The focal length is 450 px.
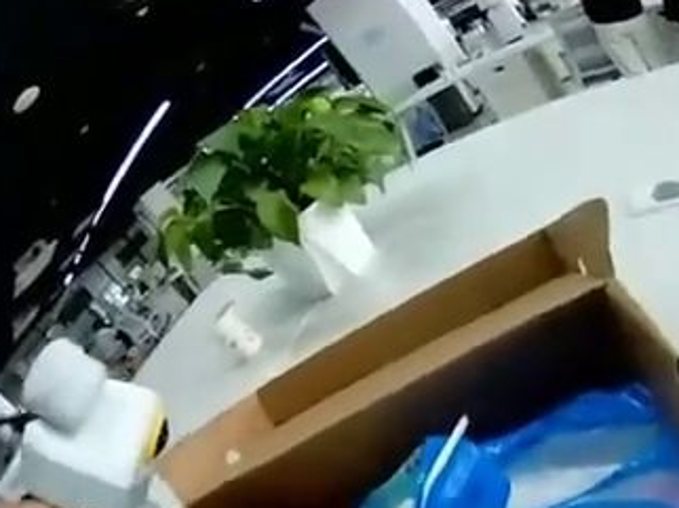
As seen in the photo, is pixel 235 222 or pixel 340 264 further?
pixel 340 264

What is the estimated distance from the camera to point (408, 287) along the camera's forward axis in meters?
0.52

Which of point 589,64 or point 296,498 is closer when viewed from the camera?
point 296,498

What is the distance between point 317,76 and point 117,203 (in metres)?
3.28

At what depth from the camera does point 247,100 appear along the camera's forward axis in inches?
238.10

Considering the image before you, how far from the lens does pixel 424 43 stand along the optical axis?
15.704 feet

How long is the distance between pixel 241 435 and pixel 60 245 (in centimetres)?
636.1

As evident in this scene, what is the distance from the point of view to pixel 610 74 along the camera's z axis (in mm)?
2406

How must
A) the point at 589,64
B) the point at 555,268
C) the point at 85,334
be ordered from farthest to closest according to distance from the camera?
the point at 85,334 → the point at 589,64 → the point at 555,268

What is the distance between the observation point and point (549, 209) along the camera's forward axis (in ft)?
1.50

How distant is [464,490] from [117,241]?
6754mm

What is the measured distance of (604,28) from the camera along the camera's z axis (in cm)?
203.9

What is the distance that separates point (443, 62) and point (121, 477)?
538.8cm

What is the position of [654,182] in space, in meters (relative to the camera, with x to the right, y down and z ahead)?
(0.308, -0.096, 0.370)

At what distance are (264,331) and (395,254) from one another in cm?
27.0

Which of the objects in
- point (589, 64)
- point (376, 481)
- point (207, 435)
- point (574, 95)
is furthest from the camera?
point (589, 64)

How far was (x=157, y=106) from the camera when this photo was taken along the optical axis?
5.10 meters

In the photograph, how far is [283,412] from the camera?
391 mm

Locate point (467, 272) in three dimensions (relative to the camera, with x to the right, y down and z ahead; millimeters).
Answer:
(97, 13, 333)

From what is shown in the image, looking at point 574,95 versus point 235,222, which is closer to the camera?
point 235,222

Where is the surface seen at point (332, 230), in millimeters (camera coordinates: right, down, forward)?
(-11, -33, 634)

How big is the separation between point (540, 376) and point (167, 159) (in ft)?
21.53

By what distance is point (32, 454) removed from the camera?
14.0 cm
